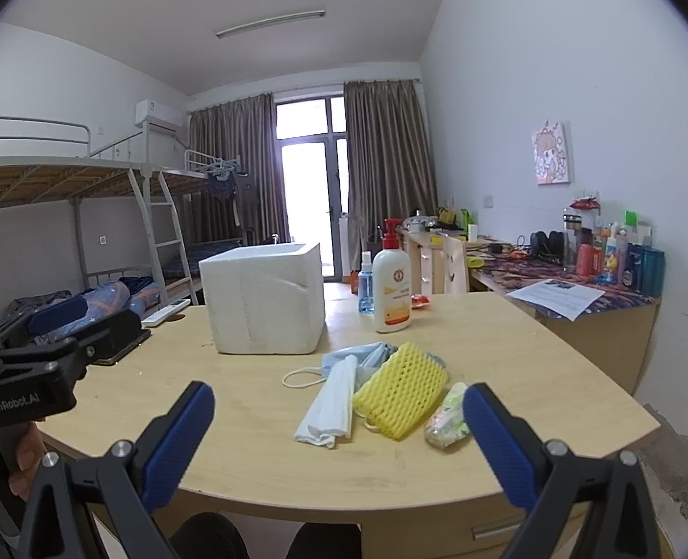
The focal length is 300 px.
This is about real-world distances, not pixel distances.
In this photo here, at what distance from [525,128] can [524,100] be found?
0.578 feet

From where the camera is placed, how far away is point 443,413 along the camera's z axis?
10.14 inches

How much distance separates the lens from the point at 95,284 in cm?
209.7

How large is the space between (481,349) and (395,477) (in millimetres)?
287

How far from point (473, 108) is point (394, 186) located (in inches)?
69.18

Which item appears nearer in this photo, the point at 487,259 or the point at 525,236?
the point at 487,259

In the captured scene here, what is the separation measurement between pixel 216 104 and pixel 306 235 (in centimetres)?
244.7

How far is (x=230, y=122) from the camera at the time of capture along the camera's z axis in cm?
362.0

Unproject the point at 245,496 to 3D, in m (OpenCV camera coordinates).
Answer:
(-0.083, 0.182, 0.195)

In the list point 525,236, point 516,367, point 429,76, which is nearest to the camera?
point 516,367

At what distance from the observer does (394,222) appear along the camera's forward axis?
50.6cm

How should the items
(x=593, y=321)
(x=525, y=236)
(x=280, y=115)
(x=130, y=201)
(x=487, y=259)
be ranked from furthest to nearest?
(x=280, y=115) > (x=130, y=201) > (x=525, y=236) > (x=487, y=259) > (x=593, y=321)

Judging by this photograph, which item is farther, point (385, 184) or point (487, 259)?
point (385, 184)

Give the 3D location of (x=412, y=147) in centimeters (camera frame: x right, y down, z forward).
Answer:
(89.0, -172.2, 357.3)

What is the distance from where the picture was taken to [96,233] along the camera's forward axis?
219.1 cm

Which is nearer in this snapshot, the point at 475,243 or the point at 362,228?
the point at 475,243

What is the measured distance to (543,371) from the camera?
346mm

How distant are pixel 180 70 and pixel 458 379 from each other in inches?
172.66

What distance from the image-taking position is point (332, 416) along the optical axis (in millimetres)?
281

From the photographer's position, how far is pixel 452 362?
40.6cm

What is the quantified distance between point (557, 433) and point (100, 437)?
524mm

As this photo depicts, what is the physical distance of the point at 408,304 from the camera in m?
0.540

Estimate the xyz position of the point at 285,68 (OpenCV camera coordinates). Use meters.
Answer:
(-0.793, -2.953, 3.381)
